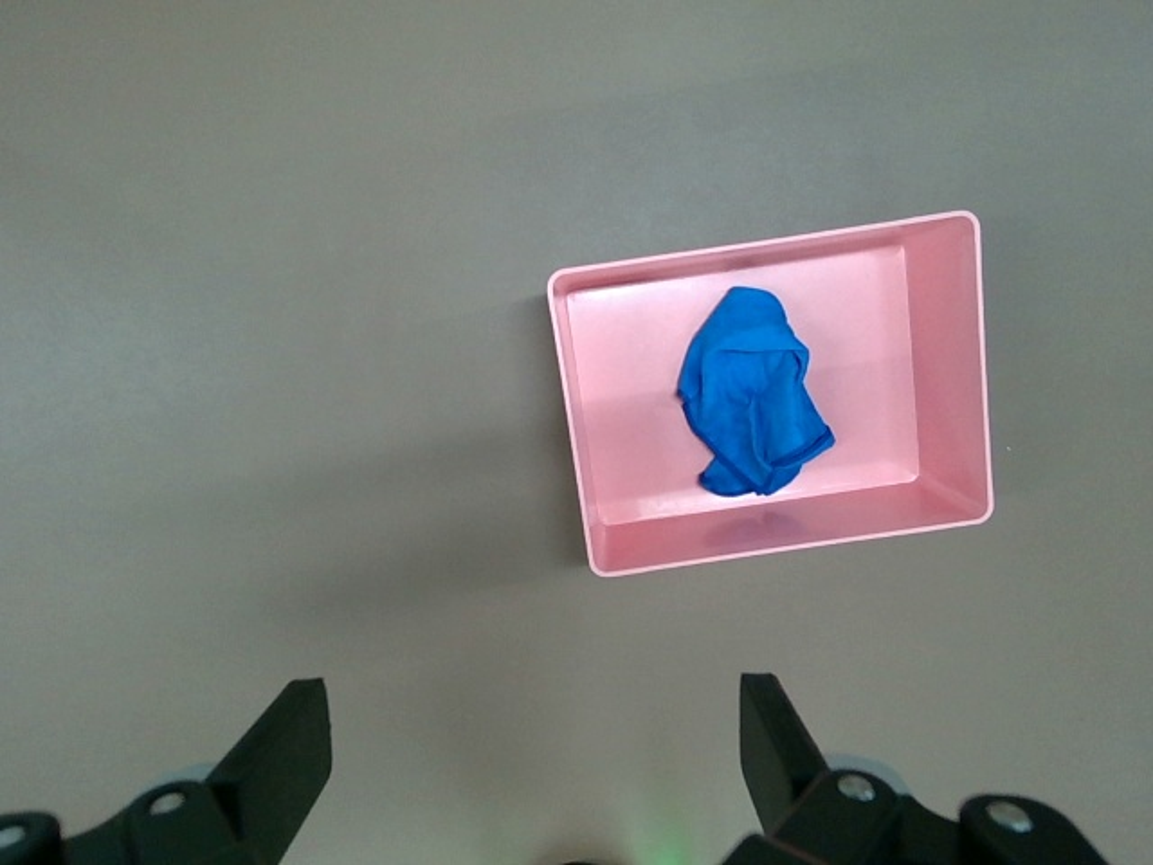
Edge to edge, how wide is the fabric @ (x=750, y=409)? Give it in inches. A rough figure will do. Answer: 4 inches.
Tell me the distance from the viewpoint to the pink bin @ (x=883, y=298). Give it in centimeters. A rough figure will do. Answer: 61 centimeters.
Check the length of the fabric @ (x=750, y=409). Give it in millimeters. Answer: 170 millimeters.
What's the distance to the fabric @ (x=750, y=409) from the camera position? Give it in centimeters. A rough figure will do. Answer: 61 centimeters.
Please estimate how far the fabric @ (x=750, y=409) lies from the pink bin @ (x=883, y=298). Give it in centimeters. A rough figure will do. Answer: 16 centimeters.
